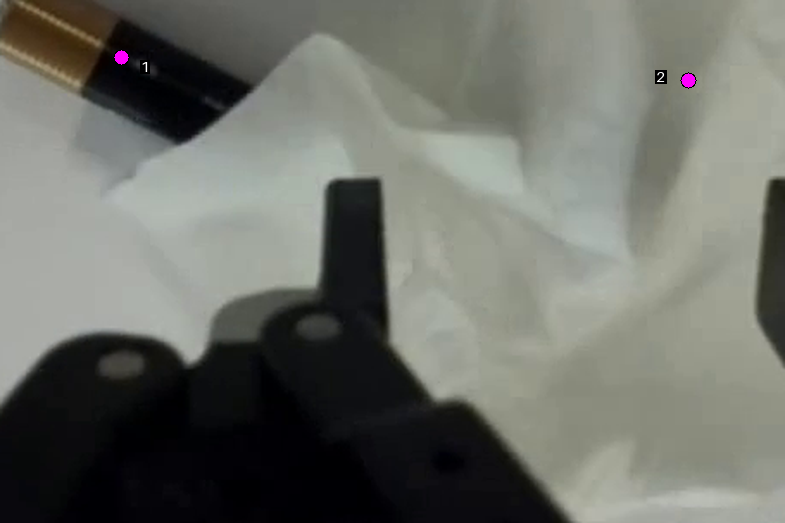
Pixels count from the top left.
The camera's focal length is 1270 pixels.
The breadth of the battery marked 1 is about 1.4 cm.
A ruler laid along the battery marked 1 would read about 3.7 cm.
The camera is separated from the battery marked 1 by 19.4 cm.
